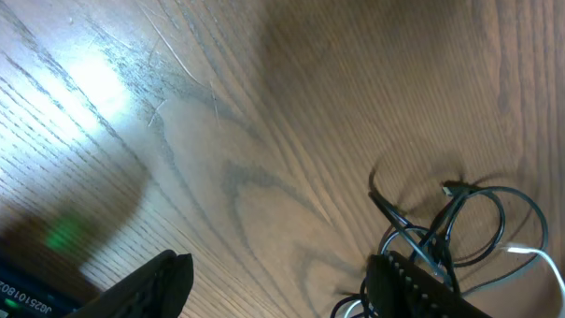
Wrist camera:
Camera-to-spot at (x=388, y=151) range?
Around 258 mm
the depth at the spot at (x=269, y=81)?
Around 212 mm
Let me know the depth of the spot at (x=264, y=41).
Around 201 mm
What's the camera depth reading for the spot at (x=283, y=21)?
Around 198 mm
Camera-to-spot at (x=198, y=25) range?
Around 189 mm
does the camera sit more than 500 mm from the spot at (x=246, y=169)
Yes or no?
No
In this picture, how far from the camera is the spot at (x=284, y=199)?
Around 255 mm
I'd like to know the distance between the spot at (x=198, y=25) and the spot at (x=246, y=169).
Around 106 mm
